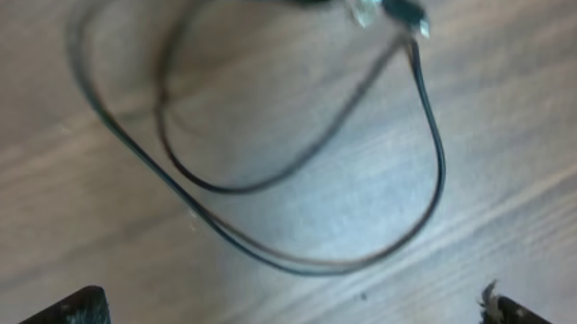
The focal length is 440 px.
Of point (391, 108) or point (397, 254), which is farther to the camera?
point (397, 254)

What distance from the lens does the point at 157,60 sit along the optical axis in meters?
0.24

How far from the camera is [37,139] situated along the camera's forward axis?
0.841 feet

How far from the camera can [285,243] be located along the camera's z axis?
29.6cm

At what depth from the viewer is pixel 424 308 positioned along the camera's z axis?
32.7cm

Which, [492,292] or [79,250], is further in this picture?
[492,292]

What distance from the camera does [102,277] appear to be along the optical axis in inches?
11.83

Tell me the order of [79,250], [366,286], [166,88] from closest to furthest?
[166,88], [79,250], [366,286]

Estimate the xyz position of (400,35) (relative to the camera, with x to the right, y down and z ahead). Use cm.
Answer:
(6.2, -7.0, 24.0)

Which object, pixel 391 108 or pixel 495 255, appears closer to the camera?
pixel 391 108

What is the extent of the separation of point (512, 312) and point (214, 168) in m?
0.21

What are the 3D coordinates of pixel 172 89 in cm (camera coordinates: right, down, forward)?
(-6.5, -4.1, 24.7)

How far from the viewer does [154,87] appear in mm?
247

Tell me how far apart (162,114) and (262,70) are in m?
0.06

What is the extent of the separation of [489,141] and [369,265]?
0.12 metres

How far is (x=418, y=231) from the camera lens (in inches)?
11.68

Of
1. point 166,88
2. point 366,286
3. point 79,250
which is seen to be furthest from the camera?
point 366,286

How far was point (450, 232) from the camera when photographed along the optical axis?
0.30 metres

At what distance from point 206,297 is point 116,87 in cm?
15.7

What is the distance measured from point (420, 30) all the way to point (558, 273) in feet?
0.71

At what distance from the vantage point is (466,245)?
304 mm

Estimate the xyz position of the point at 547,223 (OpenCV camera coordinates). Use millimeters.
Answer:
(181, 43, 299)

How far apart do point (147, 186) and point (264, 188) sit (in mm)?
71
